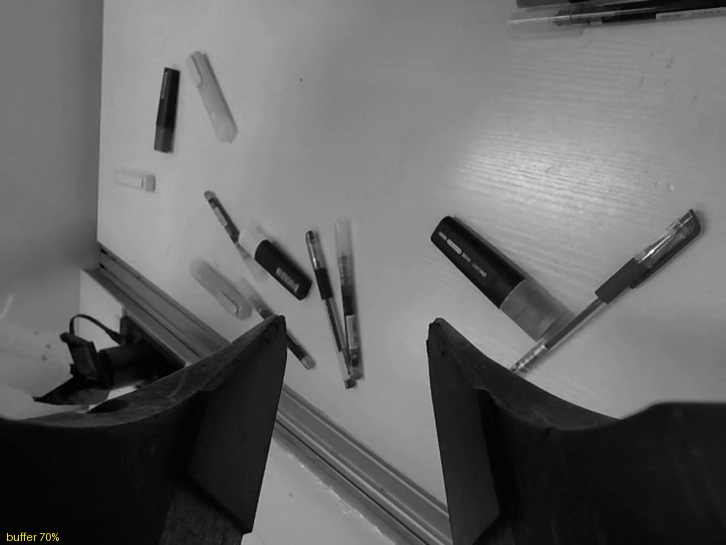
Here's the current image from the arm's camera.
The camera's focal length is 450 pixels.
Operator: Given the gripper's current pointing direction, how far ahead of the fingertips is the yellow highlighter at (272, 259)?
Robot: 21.3 centimetres
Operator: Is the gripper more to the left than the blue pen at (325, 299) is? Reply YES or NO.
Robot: NO
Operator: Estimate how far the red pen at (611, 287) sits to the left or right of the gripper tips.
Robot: right by 14.4 centimetres
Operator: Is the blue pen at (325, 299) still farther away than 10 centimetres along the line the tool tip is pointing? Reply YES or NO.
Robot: YES
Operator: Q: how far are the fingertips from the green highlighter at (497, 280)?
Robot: 17.0 centimetres
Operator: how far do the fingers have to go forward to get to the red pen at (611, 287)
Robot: 7.6 centimetres
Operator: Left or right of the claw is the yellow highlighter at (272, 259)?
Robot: left
